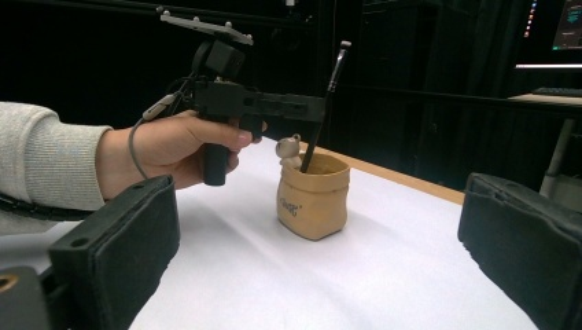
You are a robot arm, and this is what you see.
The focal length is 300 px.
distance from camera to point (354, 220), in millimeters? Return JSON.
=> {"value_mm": 368}
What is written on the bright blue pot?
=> The pot is tan, not blue; its dark lettering is unclear.
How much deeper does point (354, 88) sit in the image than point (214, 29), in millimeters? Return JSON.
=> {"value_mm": 1082}
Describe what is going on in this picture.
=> A person's hand holds a black gripper device next to a thin dark stick standing in a tan pot on a white surface.
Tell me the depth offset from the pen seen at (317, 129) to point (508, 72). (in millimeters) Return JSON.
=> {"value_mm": 1229}
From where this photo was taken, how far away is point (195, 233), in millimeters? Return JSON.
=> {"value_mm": 331}
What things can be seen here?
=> Hand in a grey sleeve, black gripper device, tan pot with a small figure, thin dark stick, white surface, dark gripper jaws, part of a screen
